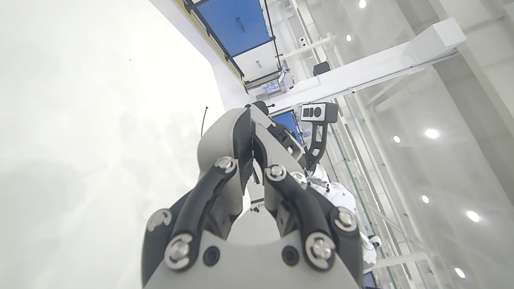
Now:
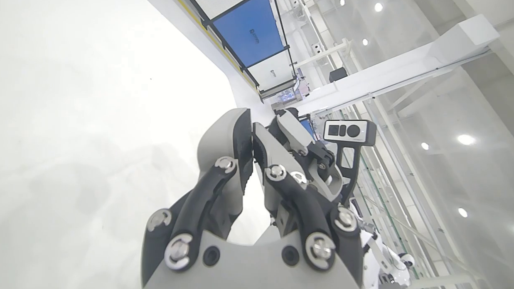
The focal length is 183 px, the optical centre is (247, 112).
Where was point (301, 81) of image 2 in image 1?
[285, 73]
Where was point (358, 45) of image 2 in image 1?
[342, 40]
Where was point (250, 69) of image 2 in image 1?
[235, 58]
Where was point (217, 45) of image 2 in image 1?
[202, 32]
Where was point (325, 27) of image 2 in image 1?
[312, 20]
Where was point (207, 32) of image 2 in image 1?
[190, 17]
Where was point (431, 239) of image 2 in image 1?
[397, 223]
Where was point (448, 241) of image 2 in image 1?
[411, 223]
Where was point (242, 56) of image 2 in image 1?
[227, 45]
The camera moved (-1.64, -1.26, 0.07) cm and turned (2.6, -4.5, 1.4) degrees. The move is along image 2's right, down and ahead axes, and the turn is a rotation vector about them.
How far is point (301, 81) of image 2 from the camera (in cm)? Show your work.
In image 1: (285, 73)
Lens distortion: small
Corrected for the turn = (285, 73) rotated by (-2.6, 4.5, -1.4) degrees = (299, 80)
Shift in x = 299 - 301 = -2 px, too small to triangulate
Estimated depth: about 359.1 cm
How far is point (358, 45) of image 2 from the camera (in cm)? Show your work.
In image 1: (342, 40)
Lens distortion: small
Corrected for the turn = (342, 40) rotated by (-2.6, 4.5, -1.4) degrees = (357, 44)
Shift in x = 357 - 358 = -1 px, too small to triangulate
Estimated depth: about 402.2 cm
